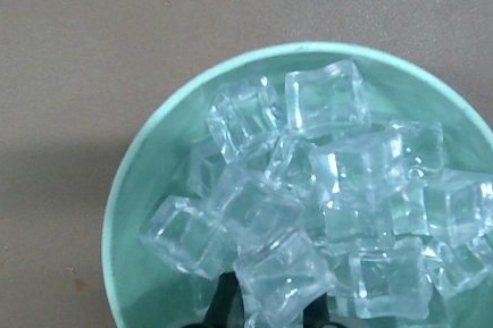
If I push the pale green round dish near (143,289) from its right side, will it move toward the centre or away from the centre of the photo?

away from the centre

If the robot was trying to centre the ice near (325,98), did its aim overshoot to the right?

no

If you counted objects on each side of the photo's vertical midline, which side's count, right or left, would include the ice?

right

